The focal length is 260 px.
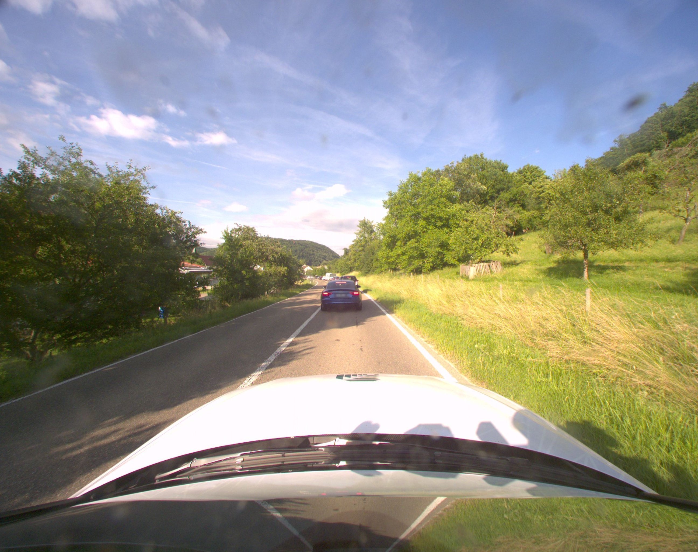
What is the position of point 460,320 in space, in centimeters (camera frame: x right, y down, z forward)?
(301, 127, 737)

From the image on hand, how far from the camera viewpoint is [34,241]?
635 centimetres

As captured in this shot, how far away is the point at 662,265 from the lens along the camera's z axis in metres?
12.0

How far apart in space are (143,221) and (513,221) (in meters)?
42.7

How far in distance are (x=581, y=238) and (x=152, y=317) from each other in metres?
16.7

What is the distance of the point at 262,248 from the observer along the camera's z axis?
26.6 m

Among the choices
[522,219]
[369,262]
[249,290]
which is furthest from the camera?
[369,262]

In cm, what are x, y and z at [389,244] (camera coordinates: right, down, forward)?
(412, -346, 3023)

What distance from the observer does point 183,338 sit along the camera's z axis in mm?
6891

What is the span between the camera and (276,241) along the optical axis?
29.2 metres

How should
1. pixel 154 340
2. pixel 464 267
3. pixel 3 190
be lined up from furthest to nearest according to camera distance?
pixel 464 267 > pixel 3 190 > pixel 154 340

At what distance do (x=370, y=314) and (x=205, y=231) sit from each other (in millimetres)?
7682

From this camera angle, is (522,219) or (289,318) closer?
(289,318)

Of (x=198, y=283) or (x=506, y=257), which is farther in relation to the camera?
(x=506, y=257)

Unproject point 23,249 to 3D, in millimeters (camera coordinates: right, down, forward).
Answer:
(-7522, -560, 5947)

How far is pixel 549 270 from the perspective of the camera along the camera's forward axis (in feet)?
53.3

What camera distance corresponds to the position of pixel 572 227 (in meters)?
11.0

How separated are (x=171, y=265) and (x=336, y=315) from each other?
5675mm

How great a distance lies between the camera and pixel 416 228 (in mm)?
26270

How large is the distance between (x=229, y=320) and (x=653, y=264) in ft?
63.1

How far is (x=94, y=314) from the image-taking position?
284 inches

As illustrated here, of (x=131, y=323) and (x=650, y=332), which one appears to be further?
(x=131, y=323)

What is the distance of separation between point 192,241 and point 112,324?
395 centimetres
